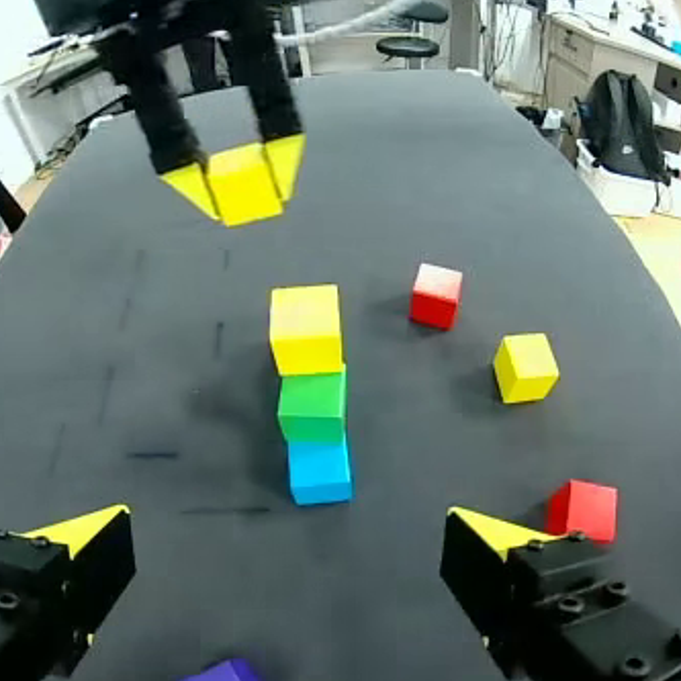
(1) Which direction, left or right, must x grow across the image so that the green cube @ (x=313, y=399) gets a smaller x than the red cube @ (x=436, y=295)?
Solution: right
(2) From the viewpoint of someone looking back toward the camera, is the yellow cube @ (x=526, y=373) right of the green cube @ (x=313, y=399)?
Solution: no
